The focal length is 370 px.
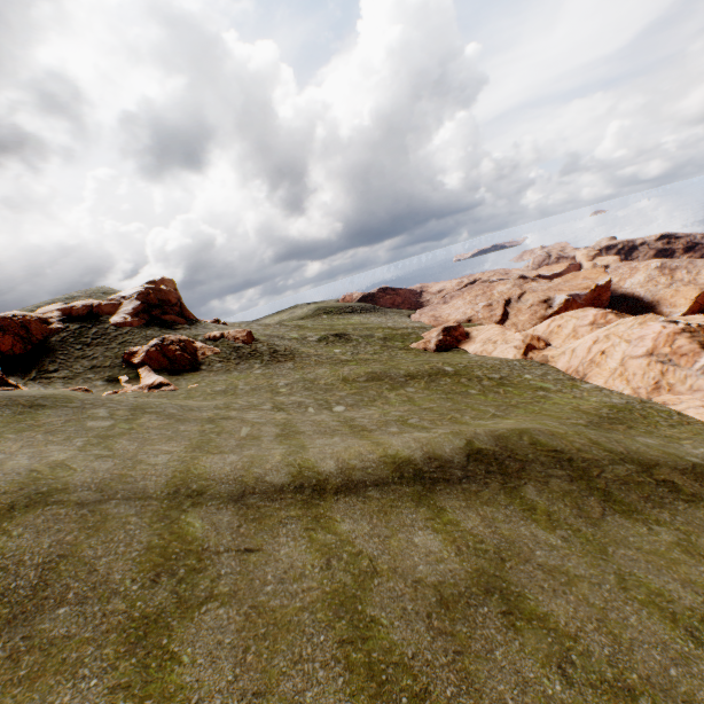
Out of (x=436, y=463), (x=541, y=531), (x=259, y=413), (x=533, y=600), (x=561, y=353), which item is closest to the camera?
(x=533, y=600)

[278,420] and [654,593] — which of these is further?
[278,420]

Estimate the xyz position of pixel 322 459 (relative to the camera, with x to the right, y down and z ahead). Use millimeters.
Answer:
(-979, 3607, 12293)

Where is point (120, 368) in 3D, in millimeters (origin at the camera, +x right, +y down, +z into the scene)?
(-20697, 1527, 32876)

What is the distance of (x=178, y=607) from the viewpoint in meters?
6.43

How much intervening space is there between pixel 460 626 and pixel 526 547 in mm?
3555

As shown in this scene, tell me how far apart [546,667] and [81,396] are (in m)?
20.7

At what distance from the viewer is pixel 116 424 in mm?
14826

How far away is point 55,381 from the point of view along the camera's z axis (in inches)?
1185

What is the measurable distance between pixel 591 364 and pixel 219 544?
35487mm

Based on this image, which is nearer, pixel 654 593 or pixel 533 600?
pixel 533 600

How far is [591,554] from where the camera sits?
30.6 feet

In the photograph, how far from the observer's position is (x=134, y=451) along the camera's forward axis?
1203 centimetres

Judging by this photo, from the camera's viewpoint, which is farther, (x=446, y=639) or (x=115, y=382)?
(x=115, y=382)

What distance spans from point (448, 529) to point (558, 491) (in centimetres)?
488

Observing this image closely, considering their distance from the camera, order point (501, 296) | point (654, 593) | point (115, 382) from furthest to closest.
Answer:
point (501, 296) → point (115, 382) → point (654, 593)

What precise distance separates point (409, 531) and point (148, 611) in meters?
5.88

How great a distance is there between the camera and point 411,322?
71630 millimetres

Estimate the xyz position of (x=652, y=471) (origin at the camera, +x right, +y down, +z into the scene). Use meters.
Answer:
(11.39, 4.55, 13.88)

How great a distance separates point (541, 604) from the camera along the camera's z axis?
24.5 feet

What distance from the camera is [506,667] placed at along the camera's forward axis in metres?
6.10

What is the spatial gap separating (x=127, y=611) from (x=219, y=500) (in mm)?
3340

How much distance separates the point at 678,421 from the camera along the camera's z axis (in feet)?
75.6
